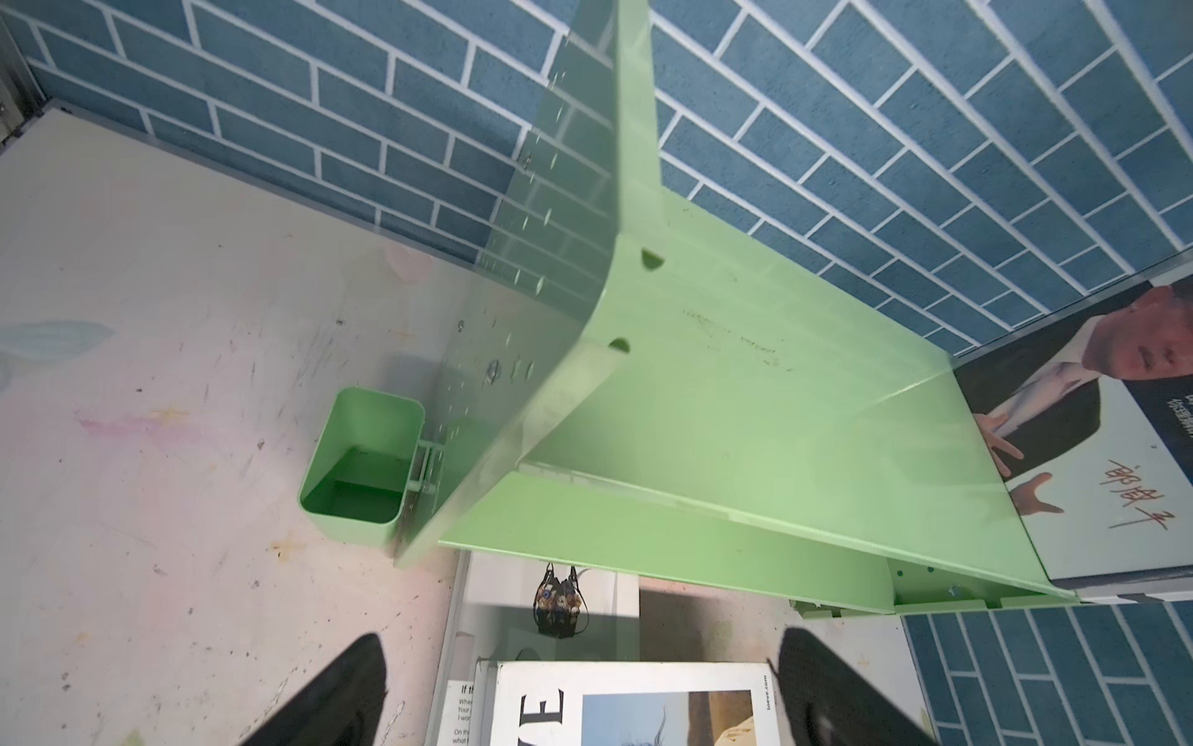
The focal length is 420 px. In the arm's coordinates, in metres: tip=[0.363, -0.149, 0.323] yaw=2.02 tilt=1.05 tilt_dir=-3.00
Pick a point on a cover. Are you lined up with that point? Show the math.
Cover: at (1070, 379)
Where the gripper would land if lowered straight down: (388, 659)
Gap right in the image ≈ 0.376 m
Gap up in the image ≈ 0.158 m
Image right, in the arm's axes = (cos(yaw), sin(yaw)) = (cos(2.02), sin(2.02)) = (-0.434, 0.901)
Image up, in the arm's axes = (-sin(yaw), cos(yaw)) = (-0.901, -0.434)
Move = gap right * image right + gap up * image up = 0.376 * (-0.434, 0.901) + 0.158 * (-0.901, -0.434) = (-0.306, 0.270) m
New position = tip + move = (0.363, -0.149) + (-0.306, 0.270) = (0.057, 0.121) m
Distance to move = sqrt((-0.306)^2 + 0.270^2) = 0.408 m
Lined up (within 0.02 m)? 0.408 >= 0.02, so no
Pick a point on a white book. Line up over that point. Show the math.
White book: at (557, 703)
Where the gripper would land if lowered straight down: (388, 659)
Gap right in the image ≈ 0.106 m
Gap up in the image ≈ -0.027 m
Image right, in the arm's axes = (cos(yaw), sin(yaw)) = (cos(2.02), sin(2.02)) = (-0.434, 0.901)
Image up, in the arm's axes = (-sin(yaw), cos(yaw)) = (-0.901, -0.434)
Move = gap right * image right + gap up * image up = 0.106 * (-0.434, 0.901) + (-0.027) * (-0.901, -0.434) = (-0.022, 0.107) m
New position = tip + move = (0.363, -0.149) + (-0.022, 0.107) = (0.341, -0.042) m
Distance to move = sqrt((-0.022)^2 + 0.107^2) = 0.109 m
Lined up to begin with (within 0.02 m)? 0.109 >= 0.02, so no
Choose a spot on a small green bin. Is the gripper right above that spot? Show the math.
Small green bin: at (358, 475)
Where the gripper would land if lowered straight down: (388, 659)
Gap right in the image ≈ -0.053 m
Gap up in the image ≈ 0.131 m
Image right, in the arm's axes = (cos(yaw), sin(yaw)) = (cos(2.02), sin(2.02)) = (-0.434, 0.901)
Image up, in the arm's axes = (-sin(yaw), cos(yaw)) = (-0.901, -0.434)
Move = gap right * image right + gap up * image up = -0.053 * (-0.434, 0.901) + 0.131 * (-0.901, -0.434) = (-0.095, -0.105) m
New position = tip + move = (0.363, -0.149) + (-0.095, -0.105) = (0.268, -0.254) m
Distance to move = sqrt((-0.095)^2 + (-0.105)^2) = 0.142 m
Lined up (within 0.02 m)? 0.142 >= 0.02, so no
